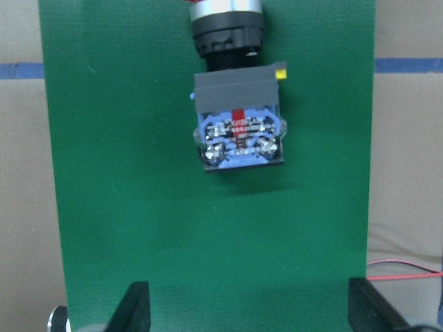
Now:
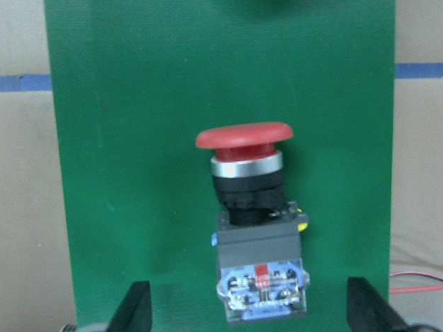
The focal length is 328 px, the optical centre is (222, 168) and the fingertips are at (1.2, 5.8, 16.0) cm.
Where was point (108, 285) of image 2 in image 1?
[101, 274]
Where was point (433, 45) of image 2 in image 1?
[419, 41]
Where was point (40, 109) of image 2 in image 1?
[35, 97]
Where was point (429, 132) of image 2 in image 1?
[413, 126]
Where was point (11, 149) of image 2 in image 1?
[6, 135]
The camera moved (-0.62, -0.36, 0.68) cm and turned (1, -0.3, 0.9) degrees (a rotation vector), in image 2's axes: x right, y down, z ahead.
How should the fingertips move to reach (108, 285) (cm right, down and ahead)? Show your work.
Match in image 1: (101, 274)
Lens distortion: small
With the camera's turn undone = (101, 274) rotated by (-1, 0.3, -0.9) degrees = (104, 282)
Shift in x = 104 − 108 = -4 px, too small to triangulate
Depth by eye ≈ 15.0 cm
Right of the camera = (x − centre x) × depth / focal length = (108 − 222) × 15.0 / 328 = -5.2 cm
Down from the camera = (y − centre y) × depth / focal length = (285 − 168) × 15.0 / 328 = 5.4 cm
From the fingertips = (right, down, depth) − fingertips = (-5.2, 5.4, 15.0) − (1.2, 5.8, 16.0) = (-6.4, -0.4, -1.0) cm
Would closing now pinch that exact spot? no
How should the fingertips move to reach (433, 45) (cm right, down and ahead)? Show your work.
Match in image 1: (419, 41)
Lens distortion: small
With the camera's turn undone = (419, 41) rotated by (-1, 0.3, -0.9) degrees = (418, 44)
Shift in x = 418 − 433 = -15 px
Pixels from centre = 418 − 222 = 196 px
Depth = (focal length × move right − pixels from centre × move ahead) / shift = (328 × (-0.62) − 196 × 0.68) / (-15) = (-203.36 − 133.28) / (-15) = -336.64 / (-15) = 22.4 cm
Right of the camera = (x − centre x) × depth / focal length = (433 − 222) × 22.4 / 328 = 14.4 cm
Down from the camera = (y − centre y) × depth / focal length = (45 − 168) × 22.4 / 328 = -8.4 cm
From the fingertips = (right, down, depth) − fingertips = (14.4, -8.4, 22.4) − (1.2, 5.8, 16.0) = (13.2, -14.2, 6.4) cm
Would closing now pinch that exact spot? no
